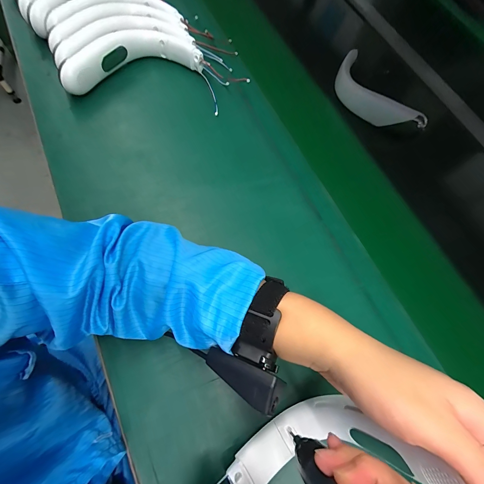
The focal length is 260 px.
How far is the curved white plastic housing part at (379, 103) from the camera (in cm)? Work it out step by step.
Endpoints: (346, 54), (423, 129)
True span ~ 21.7 cm
Span in pixels = sqrt((423 - 346)**2 + (129 - 54)**2) = 107 px
Depth = focal length * true span / span in pixels = 260 * 21.7 / 107 = 52.7 cm
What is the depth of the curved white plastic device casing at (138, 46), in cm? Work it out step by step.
Endpoints: (59, 80), (200, 52)
True span ~ 25.8 cm
Span in pixels = sqrt((200 - 59)**2 + (80 - 52)**2) = 144 px
Depth = focal length * true span / span in pixels = 260 * 25.8 / 144 = 46.6 cm
